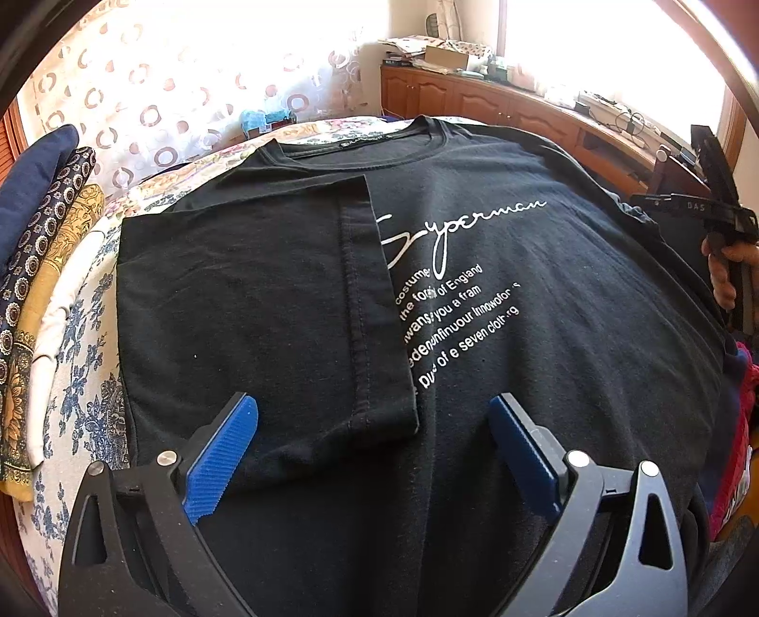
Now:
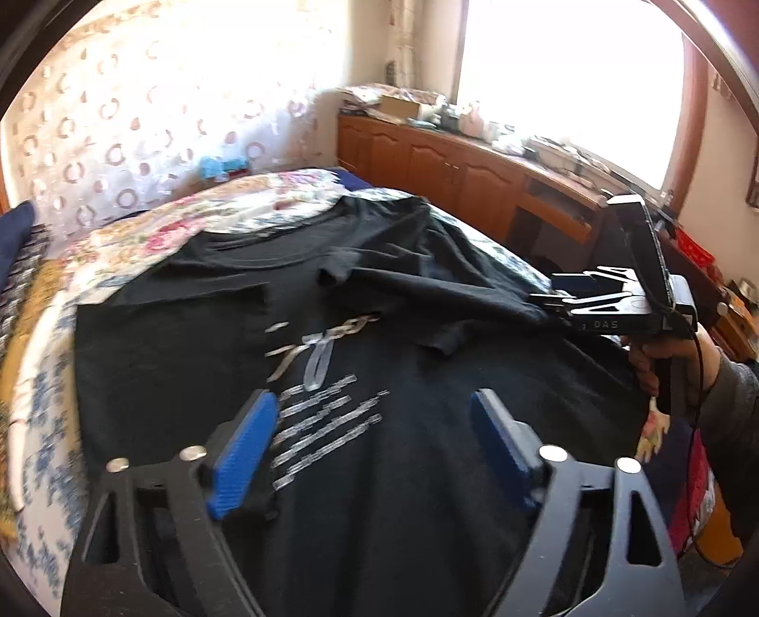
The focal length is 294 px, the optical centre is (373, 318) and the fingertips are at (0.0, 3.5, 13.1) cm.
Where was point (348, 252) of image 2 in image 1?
[446, 158]
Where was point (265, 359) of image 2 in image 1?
[381, 247]
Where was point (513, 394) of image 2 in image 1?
[626, 305]
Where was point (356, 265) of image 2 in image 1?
[460, 167]
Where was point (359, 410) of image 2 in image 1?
[493, 303]
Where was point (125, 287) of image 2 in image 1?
[184, 199]
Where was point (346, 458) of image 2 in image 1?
[491, 352]
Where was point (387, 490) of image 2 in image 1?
[539, 390]
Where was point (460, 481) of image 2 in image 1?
[603, 385]
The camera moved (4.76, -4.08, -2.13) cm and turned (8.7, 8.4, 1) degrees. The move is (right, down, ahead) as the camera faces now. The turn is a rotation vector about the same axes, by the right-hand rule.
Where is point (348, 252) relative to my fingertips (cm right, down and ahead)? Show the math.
In image 1: (446, 158)
Lens distortion: too large to triangulate
Depth by eye: about 24.8 cm
Right of the camera: about -2.2 cm
Down from the camera: about -5.7 cm
Offset = (right, down, depth) - fingertips = (-2.2, -5.7, 24.8) - (0.0, 3.5, 13.1) = (-2.2, -9.2, 11.7) cm
Between the fingers? no
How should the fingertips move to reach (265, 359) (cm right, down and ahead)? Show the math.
In image 1: (381, 247)
Lens distortion: too large to triangulate
Depth by eye: about 18.0 cm
Right of the camera: about -7.0 cm
Down from the camera: about 2.7 cm
Offset = (right, down, depth) - fingertips = (-7.0, 2.7, 18.0) - (0.0, 3.5, 13.1) = (-7.0, -0.8, 4.9) cm
Between the fingers? no
